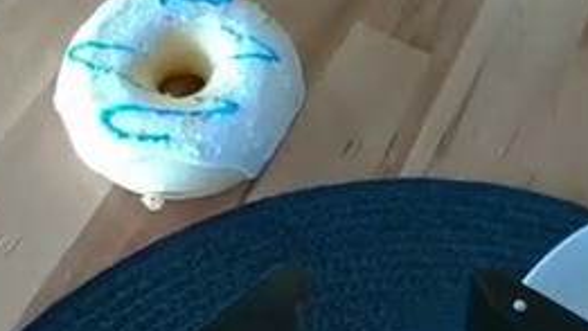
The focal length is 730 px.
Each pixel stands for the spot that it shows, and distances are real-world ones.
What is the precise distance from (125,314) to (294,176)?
77 mm

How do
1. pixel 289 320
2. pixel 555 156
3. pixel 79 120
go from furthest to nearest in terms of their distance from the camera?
pixel 555 156 > pixel 79 120 > pixel 289 320

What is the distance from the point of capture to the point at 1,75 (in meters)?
0.281

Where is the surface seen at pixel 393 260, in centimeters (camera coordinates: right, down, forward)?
(3.5, 3.3, 25.6)

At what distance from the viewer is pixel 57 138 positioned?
0.887 ft

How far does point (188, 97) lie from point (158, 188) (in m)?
0.032

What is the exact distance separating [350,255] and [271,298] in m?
0.166

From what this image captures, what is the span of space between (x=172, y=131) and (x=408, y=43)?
116 millimetres

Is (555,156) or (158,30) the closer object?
(158,30)

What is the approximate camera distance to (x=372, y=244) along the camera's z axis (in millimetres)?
258

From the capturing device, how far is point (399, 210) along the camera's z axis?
0.265 metres

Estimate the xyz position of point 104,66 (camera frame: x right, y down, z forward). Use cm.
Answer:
(-6.4, -3.3, 25.1)

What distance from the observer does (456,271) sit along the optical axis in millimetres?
256

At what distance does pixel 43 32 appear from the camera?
0.292 m

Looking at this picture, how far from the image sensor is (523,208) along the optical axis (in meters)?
0.270

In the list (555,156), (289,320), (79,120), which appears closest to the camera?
(289,320)

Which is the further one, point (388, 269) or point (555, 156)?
point (555, 156)

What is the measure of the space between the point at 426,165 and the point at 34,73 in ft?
0.502

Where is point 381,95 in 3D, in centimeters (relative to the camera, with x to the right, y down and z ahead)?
(3.5, -2.8, 29.1)

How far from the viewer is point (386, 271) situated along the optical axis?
0.254 meters

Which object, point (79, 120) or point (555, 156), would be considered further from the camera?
point (555, 156)

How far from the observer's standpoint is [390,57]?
0.301m

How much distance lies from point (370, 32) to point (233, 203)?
97 millimetres
